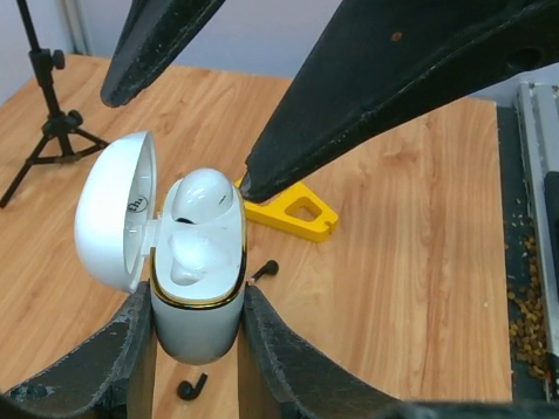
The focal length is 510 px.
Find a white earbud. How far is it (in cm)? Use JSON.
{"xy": [204, 197], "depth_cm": 13.0}
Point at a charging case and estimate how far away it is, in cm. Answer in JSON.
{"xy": [197, 252], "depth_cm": 11.8}
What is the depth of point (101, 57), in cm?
86.9
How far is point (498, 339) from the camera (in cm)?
44.4
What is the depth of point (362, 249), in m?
0.53
